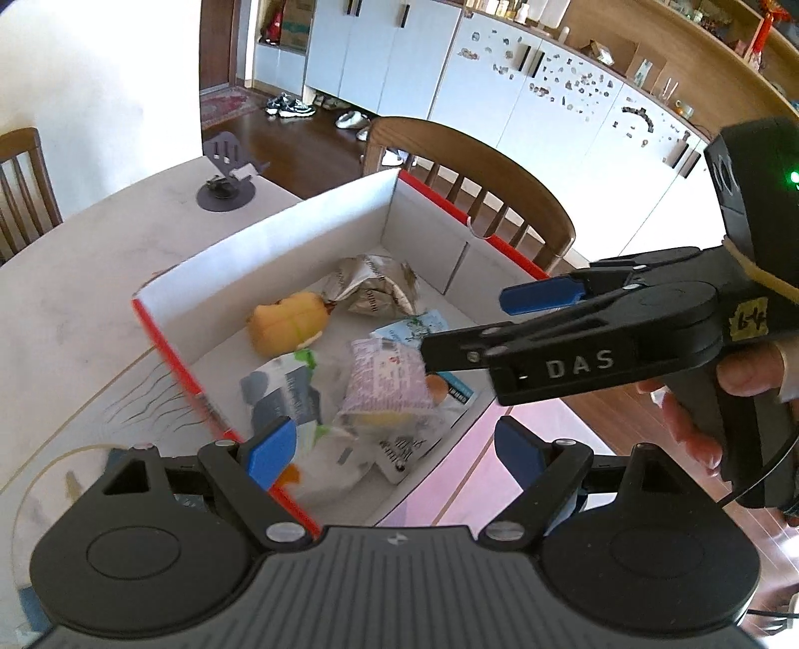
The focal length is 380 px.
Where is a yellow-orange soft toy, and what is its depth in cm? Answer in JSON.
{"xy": [281, 327], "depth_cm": 29.7}
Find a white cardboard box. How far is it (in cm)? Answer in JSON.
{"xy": [195, 309], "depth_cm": 26.9}
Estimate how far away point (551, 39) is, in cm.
118.0
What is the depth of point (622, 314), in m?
0.107
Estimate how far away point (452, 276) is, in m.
0.396
